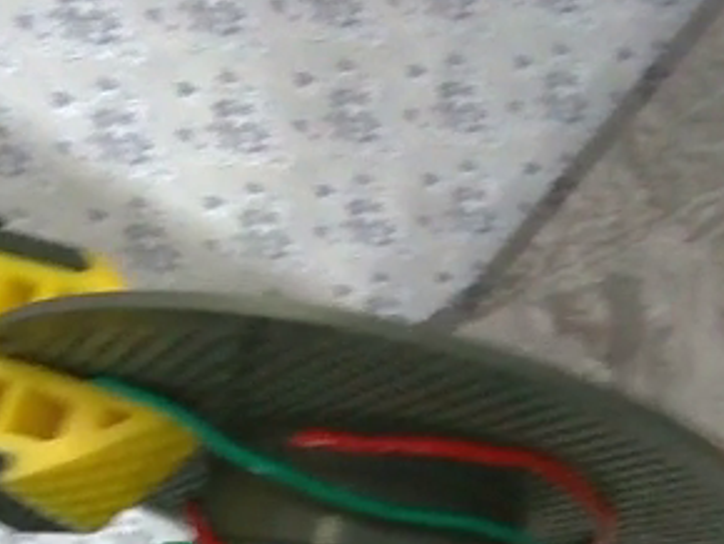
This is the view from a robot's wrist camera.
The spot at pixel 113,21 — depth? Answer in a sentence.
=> The camera is separated from the spot at pixel 113,21 by 71.4cm.
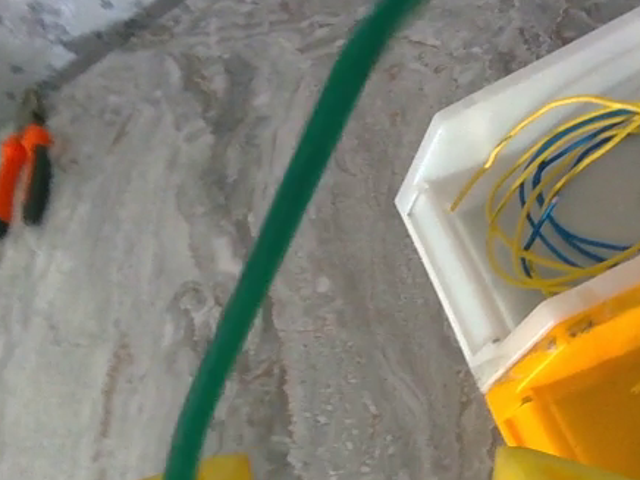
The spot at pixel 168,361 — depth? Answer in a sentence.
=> The camera is separated from the spot at pixel 168,361 by 38.5cm.
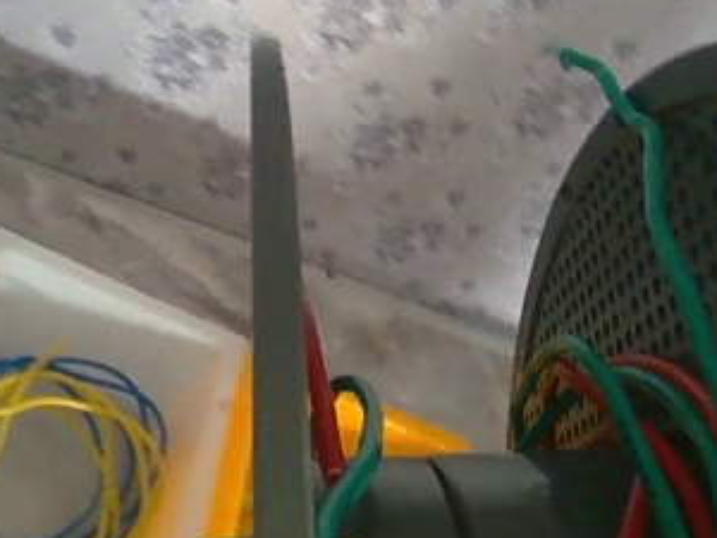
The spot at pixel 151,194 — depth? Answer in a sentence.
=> The camera is separated from the spot at pixel 151,194 by 53.4cm.
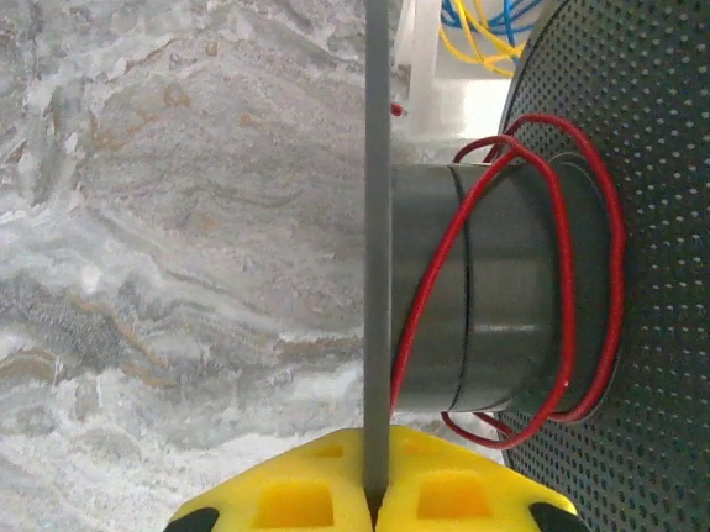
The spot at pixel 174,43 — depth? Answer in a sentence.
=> The camera is separated from the spot at pixel 174,43 by 27.5cm.
